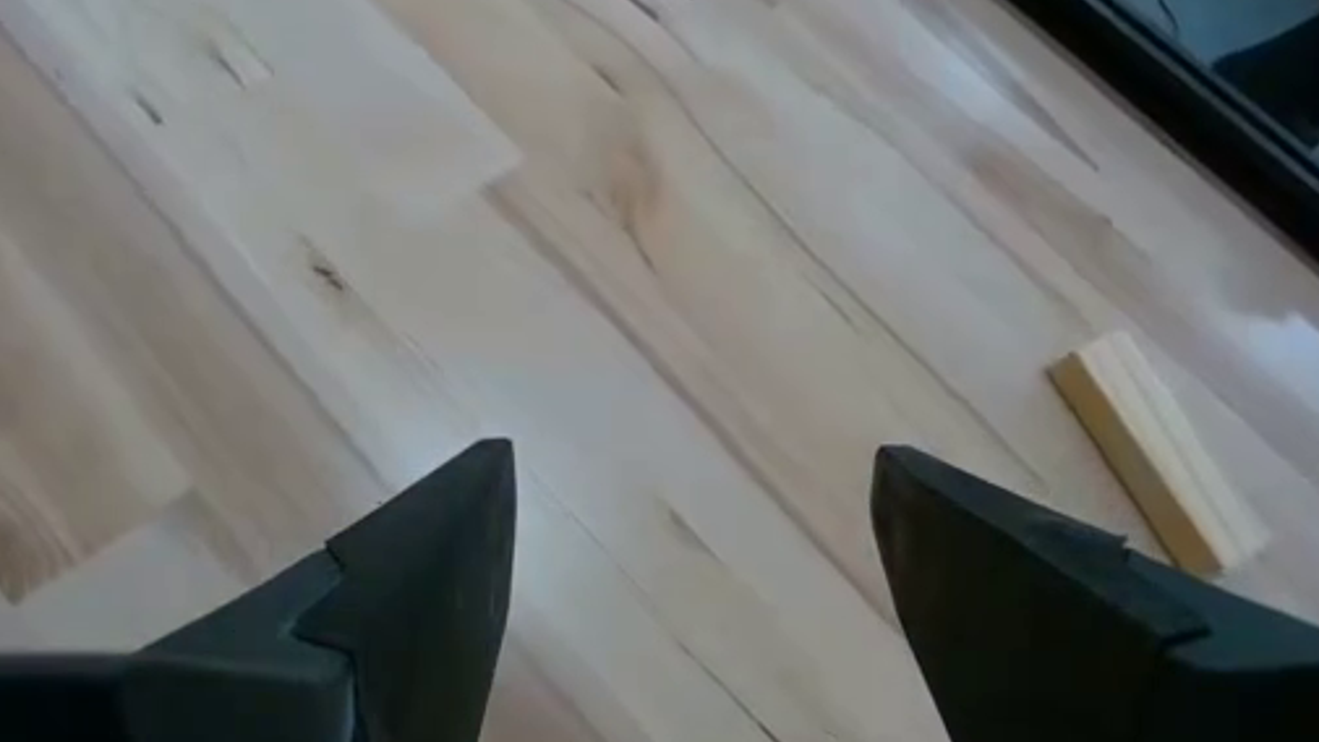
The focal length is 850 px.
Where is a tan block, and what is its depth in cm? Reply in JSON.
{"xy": [1147, 484], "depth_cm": 25.7}
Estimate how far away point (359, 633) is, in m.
0.061
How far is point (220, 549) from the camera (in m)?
0.199
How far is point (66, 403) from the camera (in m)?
0.207
